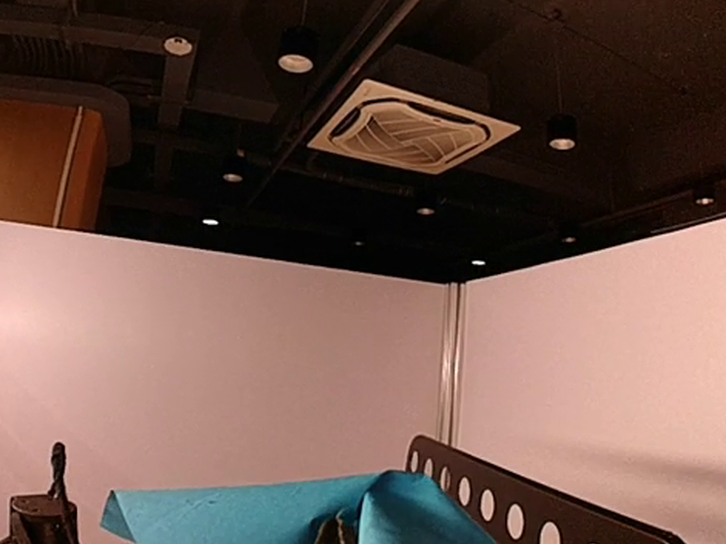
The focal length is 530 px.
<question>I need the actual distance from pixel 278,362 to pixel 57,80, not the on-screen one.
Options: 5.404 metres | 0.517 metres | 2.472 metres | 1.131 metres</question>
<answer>2.472 metres</answer>
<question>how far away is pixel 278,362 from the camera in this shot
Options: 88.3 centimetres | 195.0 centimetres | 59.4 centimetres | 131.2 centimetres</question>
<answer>88.3 centimetres</answer>
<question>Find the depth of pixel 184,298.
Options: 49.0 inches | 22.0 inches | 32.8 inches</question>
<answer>32.8 inches</answer>
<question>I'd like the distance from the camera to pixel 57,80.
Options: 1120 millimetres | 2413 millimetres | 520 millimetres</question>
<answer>2413 millimetres</answer>
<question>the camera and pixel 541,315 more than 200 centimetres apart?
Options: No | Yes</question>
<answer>No</answer>
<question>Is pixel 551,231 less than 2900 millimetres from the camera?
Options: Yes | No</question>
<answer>No</answer>
